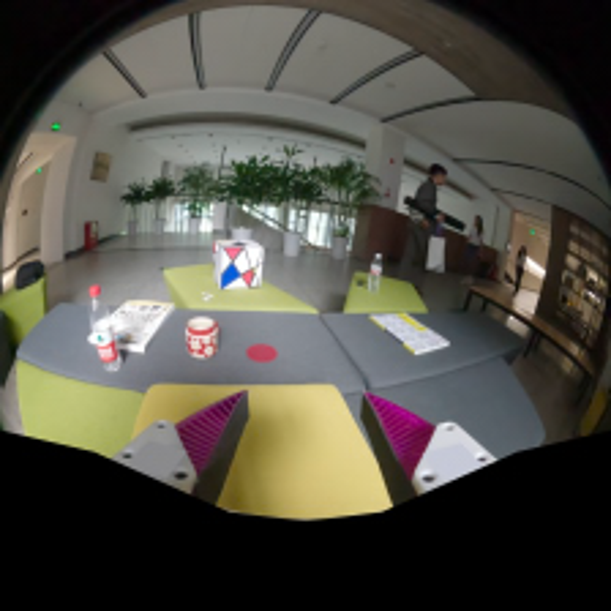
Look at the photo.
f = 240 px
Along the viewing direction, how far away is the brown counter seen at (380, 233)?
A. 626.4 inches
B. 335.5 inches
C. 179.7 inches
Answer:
C
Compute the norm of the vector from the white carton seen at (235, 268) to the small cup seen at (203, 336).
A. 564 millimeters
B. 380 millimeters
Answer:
A
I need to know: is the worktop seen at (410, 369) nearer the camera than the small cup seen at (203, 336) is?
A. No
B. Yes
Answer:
A
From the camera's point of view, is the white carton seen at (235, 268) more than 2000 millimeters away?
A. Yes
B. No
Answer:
B
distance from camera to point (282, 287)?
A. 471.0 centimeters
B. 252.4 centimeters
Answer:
B
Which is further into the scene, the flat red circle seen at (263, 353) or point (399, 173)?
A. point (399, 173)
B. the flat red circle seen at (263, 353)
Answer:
A
